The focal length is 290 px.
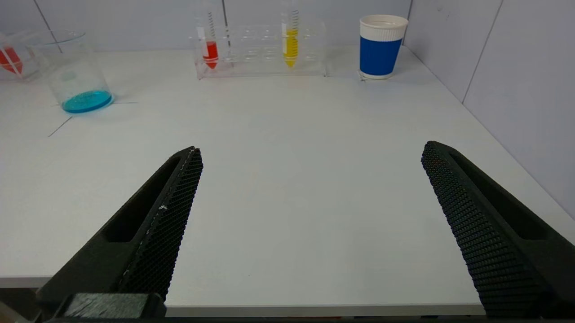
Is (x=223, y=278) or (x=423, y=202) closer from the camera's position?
(x=223, y=278)

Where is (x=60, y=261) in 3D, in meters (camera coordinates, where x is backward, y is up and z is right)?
(-0.243, -0.081, -0.192)

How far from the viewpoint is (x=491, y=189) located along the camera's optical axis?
0.09m

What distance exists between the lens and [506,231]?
0.08 meters

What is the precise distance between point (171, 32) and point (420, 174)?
61.4 cm

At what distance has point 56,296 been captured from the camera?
62 millimetres

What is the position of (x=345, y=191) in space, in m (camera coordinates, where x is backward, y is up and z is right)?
(-0.299, -0.027, 0.057)

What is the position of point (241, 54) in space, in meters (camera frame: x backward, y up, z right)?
(-0.608, 0.230, -0.102)

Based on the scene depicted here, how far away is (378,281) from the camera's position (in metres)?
0.22

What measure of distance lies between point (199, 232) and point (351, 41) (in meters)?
0.57

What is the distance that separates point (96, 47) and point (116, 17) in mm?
97

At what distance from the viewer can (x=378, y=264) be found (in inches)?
9.21

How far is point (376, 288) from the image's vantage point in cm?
21.8

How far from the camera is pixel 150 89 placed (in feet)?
1.66

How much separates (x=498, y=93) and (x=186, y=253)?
1.309ft

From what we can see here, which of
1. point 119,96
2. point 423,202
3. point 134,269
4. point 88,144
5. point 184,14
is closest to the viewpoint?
point 134,269

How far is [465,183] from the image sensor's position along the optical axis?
0.09 metres

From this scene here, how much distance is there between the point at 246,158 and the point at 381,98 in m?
0.24

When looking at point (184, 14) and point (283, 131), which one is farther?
point (184, 14)

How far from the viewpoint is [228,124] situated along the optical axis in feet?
1.34

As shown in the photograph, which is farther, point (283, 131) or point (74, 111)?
point (74, 111)

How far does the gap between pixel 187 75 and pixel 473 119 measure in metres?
0.48

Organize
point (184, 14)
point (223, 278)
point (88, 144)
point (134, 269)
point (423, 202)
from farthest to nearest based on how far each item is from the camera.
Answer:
point (184, 14), point (88, 144), point (423, 202), point (223, 278), point (134, 269)
